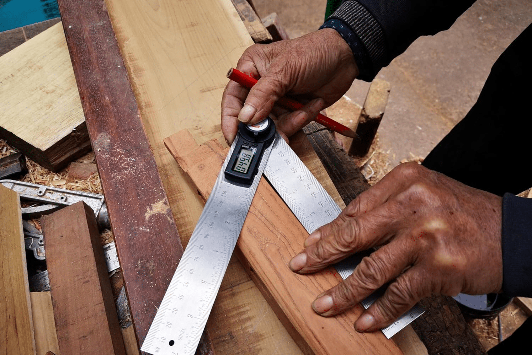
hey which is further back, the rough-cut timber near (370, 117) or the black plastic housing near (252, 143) The rough-cut timber.
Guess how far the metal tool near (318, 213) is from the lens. 33.2 centimetres.
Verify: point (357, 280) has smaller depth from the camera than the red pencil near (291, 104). Yes.
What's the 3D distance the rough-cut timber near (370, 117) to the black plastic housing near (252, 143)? 30.7 centimetres.
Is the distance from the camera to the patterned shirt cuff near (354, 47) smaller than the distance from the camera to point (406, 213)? No.
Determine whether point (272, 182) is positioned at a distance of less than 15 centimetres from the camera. No.
